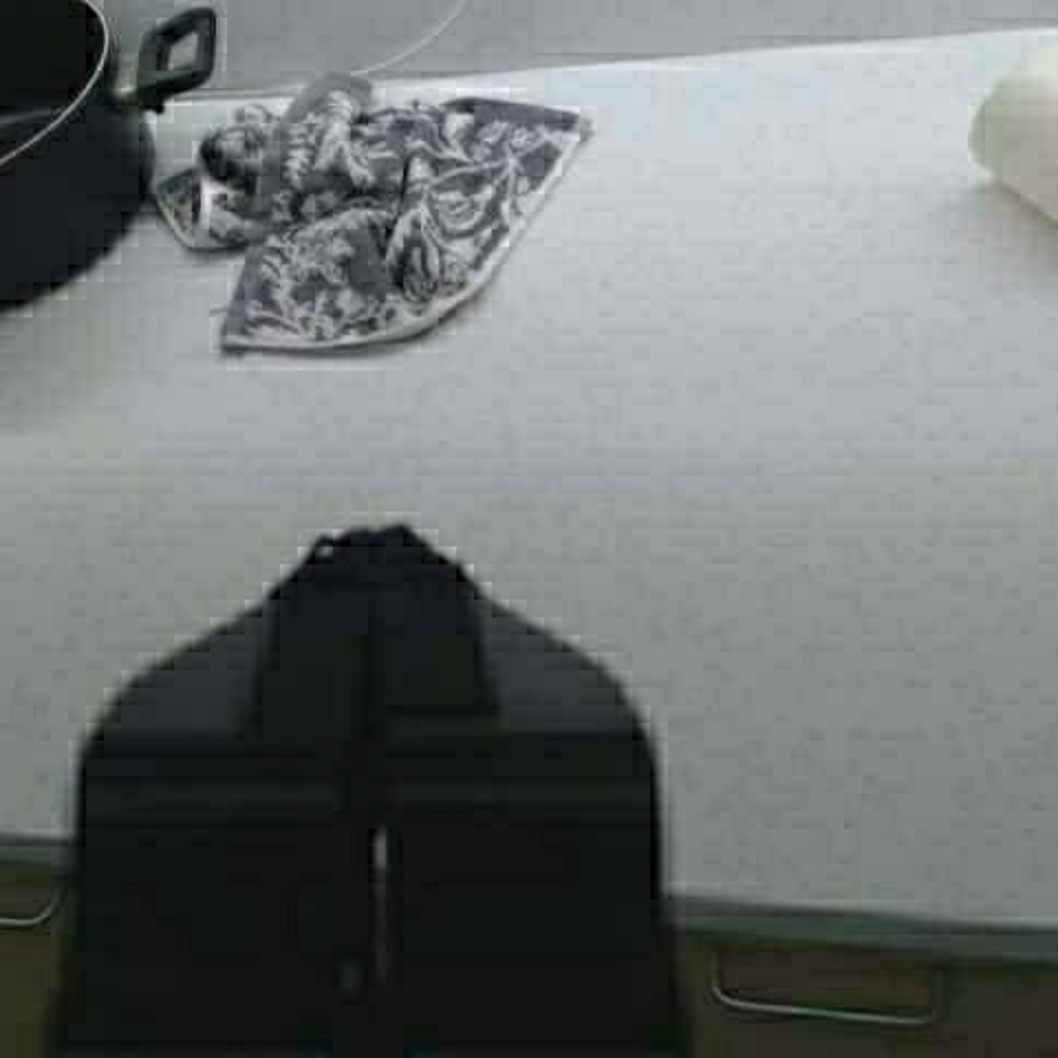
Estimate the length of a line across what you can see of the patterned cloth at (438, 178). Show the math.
Physical span ≈ 20.7 cm
Endpoints: (246, 254), (585, 121)
Span in the image = √((585 − 246)² + (254 − 121)²) = 364 px
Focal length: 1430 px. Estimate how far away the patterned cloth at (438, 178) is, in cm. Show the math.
Depth = focal length × physical span ÷ span in the image = 1430 × 20.7 ÷ 364 = 81.3 cm
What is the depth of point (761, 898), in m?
0.523
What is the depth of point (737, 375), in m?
0.680
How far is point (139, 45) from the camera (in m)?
0.852
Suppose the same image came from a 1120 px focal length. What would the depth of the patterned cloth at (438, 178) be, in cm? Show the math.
Depth = focal length × physical span ÷ span in the image = 1120 × 20.7 ÷ 364 = 63.7 cm
